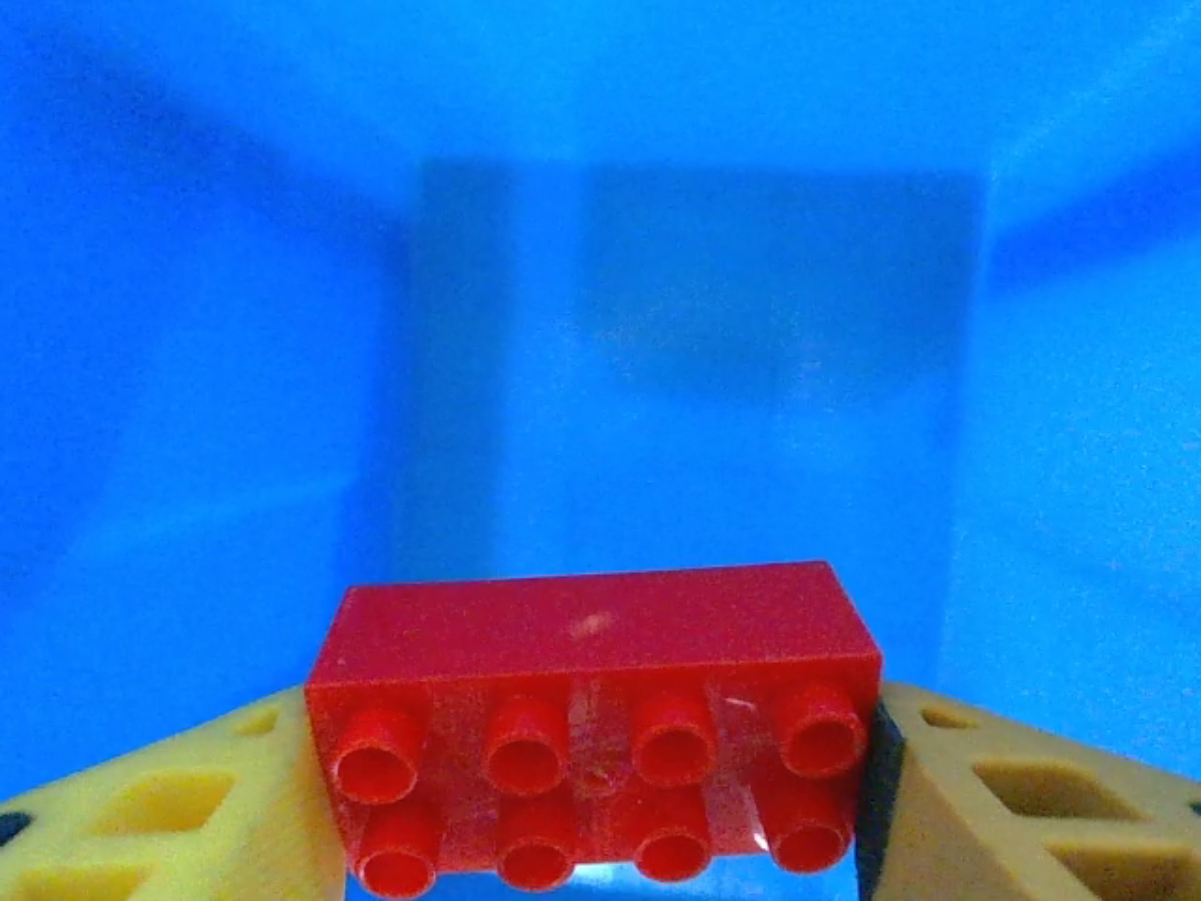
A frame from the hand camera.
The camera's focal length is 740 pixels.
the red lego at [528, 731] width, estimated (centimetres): 3.5
